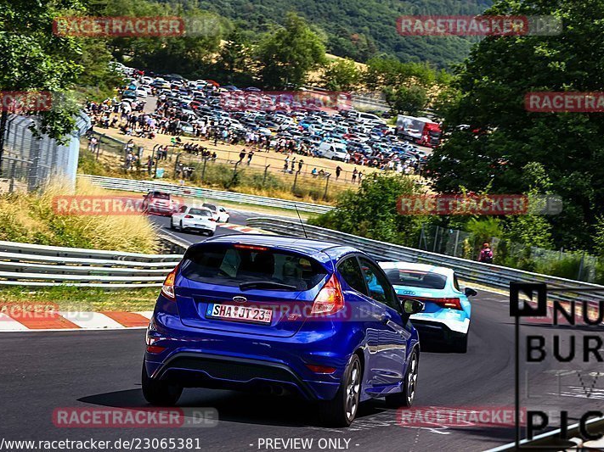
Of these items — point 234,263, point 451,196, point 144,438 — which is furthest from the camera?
point 451,196

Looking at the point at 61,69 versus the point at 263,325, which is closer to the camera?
the point at 263,325

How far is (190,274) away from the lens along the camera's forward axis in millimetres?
7983

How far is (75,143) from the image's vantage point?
26.8m

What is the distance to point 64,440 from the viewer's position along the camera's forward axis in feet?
21.2

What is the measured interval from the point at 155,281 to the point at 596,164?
92.4ft

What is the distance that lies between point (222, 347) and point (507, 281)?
2989cm

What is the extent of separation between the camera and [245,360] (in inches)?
296

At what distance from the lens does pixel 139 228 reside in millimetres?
22931

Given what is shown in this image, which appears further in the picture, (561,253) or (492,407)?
(561,253)

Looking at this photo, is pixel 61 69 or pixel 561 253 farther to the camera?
pixel 561 253

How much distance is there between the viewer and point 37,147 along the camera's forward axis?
79.8 ft

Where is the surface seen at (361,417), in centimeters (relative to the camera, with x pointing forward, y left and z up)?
(883, -56, -179)

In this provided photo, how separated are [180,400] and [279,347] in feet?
4.83

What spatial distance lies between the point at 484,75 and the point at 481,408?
128 feet

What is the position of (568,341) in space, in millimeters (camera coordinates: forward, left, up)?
(5840, -1650, -715)

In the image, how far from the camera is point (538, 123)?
43850 mm

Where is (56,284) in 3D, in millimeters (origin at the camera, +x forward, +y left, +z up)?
(16916, 4393, -1049)

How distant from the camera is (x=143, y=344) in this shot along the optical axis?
12.7 meters

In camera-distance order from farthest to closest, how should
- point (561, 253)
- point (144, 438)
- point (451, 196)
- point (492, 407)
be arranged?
1. point (451, 196)
2. point (561, 253)
3. point (492, 407)
4. point (144, 438)

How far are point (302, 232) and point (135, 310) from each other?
2893 centimetres

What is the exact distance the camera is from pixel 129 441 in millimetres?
6620

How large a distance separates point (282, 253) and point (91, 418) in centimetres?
204
